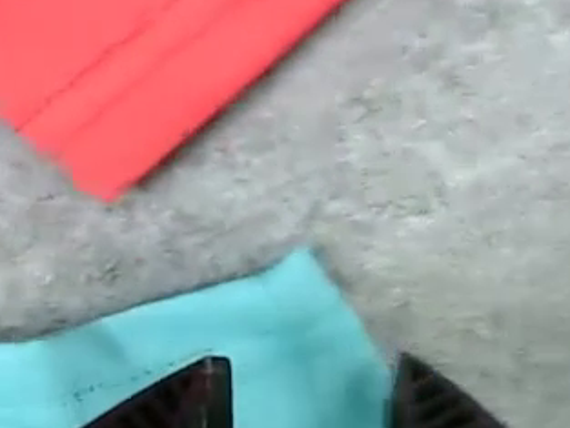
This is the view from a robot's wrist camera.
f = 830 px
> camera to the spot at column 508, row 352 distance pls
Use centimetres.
approximately 15 cm
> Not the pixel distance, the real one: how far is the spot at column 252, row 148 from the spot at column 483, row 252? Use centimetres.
approximately 4 cm
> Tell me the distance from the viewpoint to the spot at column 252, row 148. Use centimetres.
approximately 14 cm
